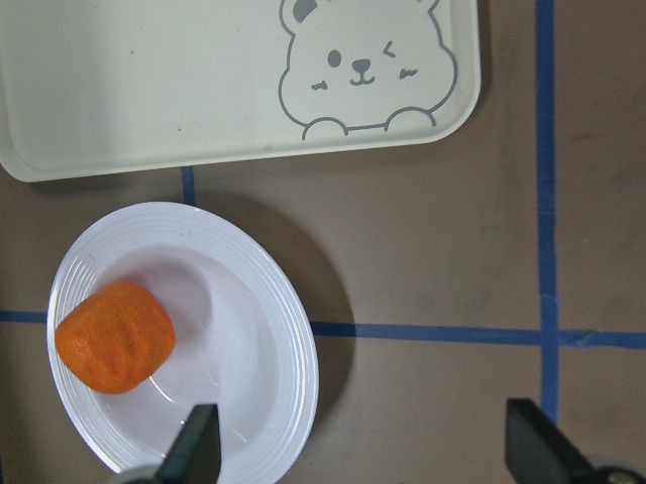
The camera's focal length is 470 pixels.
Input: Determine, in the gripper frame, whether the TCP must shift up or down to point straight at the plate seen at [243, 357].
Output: down
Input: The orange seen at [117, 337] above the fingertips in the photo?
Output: yes
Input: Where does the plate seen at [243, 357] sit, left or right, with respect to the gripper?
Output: left
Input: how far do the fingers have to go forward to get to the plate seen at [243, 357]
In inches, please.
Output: approximately 7.1 inches
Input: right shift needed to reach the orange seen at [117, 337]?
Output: no
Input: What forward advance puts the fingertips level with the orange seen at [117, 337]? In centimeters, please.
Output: approximately 14.7 centimeters
